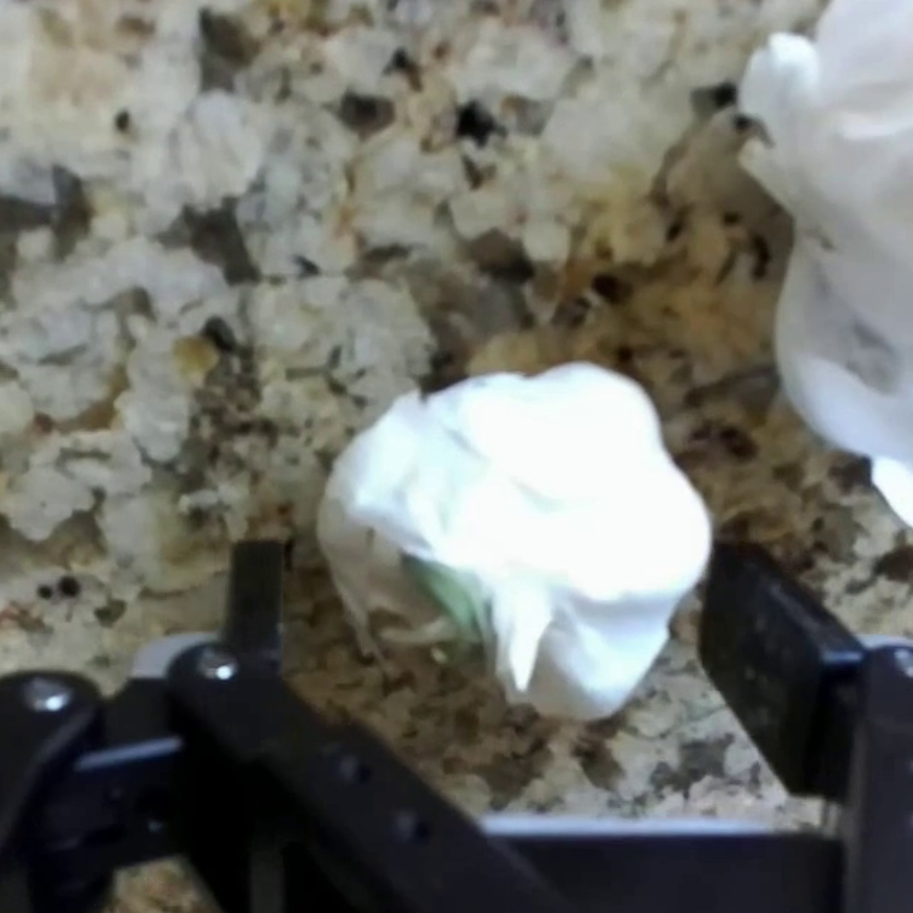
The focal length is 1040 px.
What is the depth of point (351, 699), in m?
0.183
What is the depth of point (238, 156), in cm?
14.4
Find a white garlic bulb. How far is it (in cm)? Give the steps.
Pixel: (532, 524)
Opposite edges: (335, 460), (697, 583)
Apparent span = √((697 - 335)² + (583 - 460)²) = 382 px
Physical span ≈ 5.0 cm
Depth = focal length × physical span / apparent span = 1040 × 5.0 / 382 = 13.6 cm
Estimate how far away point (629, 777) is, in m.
0.192
